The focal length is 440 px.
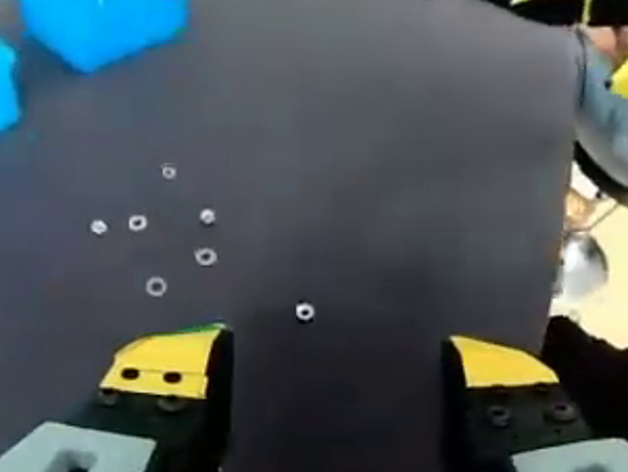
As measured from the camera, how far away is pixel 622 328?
3.682 feet

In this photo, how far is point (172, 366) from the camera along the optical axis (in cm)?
9.2

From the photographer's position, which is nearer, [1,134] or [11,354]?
[11,354]

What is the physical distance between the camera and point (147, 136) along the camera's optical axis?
0.279m

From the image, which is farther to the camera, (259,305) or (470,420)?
(259,305)

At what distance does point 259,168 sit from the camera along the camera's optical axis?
0.270 meters

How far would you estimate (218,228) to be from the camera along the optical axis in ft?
0.773

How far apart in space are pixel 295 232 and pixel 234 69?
6.98 inches

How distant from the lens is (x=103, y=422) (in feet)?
0.235

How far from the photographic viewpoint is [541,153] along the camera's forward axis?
1.017 ft

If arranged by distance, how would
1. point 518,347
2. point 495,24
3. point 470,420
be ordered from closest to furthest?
1. point 470,420
2. point 518,347
3. point 495,24

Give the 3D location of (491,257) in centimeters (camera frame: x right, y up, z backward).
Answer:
(10.0, -1.5, -23.9)

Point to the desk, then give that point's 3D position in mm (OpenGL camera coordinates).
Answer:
[372,166], at (37, 45, -280)

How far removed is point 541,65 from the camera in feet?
1.360

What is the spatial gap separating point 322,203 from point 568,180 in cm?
19.0

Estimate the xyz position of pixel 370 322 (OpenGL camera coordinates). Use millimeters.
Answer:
(26, -42, -208)

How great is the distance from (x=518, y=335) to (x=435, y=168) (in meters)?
0.127
